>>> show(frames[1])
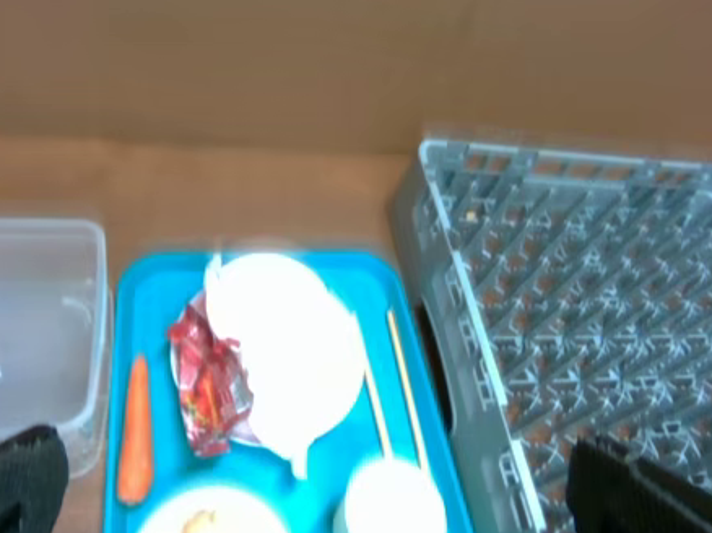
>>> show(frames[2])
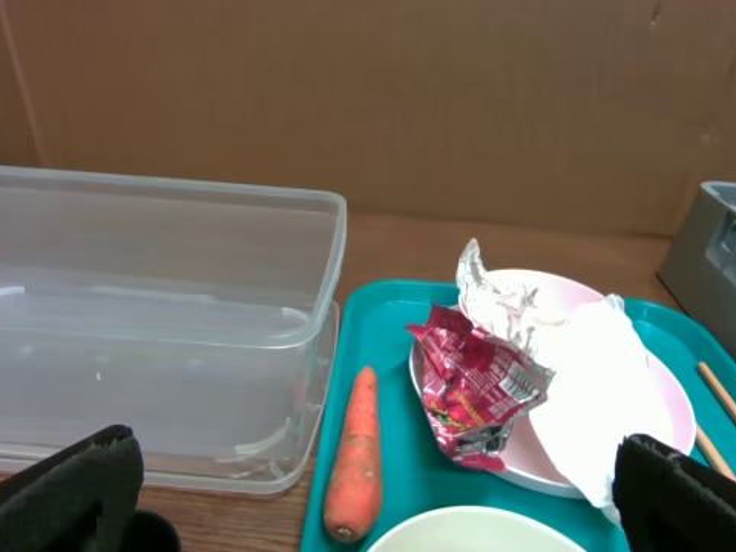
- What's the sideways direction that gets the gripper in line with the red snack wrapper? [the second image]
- right
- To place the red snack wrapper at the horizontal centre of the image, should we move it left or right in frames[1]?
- right
